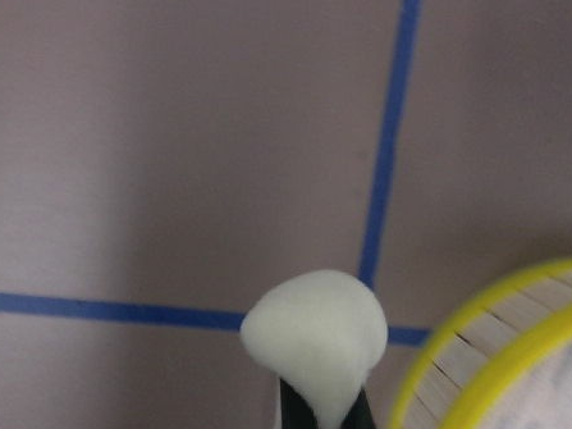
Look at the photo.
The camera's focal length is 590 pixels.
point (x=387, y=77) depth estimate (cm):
29
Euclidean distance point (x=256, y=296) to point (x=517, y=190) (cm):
14
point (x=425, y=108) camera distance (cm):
29
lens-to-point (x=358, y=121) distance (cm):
29
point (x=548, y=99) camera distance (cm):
30
